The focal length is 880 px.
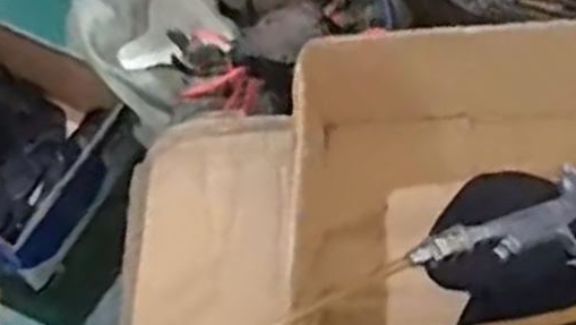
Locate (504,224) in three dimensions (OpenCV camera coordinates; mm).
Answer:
(164, 47, 659)

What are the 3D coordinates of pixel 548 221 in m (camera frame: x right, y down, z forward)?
(0.198, 0.045, 0.659)

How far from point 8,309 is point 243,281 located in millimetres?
935

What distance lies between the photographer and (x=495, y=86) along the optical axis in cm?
74.7

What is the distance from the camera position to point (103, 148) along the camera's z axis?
150.5cm

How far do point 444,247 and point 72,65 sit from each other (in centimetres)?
121.2

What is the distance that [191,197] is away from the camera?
30.86 inches

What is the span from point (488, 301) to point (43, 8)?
145.3 centimetres

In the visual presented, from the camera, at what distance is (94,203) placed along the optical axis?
1.539m

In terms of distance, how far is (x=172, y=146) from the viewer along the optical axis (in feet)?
2.750

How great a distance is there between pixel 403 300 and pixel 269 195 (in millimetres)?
155

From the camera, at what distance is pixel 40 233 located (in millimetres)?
1491

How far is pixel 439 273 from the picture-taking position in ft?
2.254

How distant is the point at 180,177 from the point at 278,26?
293 millimetres

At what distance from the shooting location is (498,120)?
2.543 ft

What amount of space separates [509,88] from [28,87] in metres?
1.151

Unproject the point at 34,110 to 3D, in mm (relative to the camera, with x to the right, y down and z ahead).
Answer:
(-473, -99, 1677)

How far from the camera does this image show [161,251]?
766 millimetres
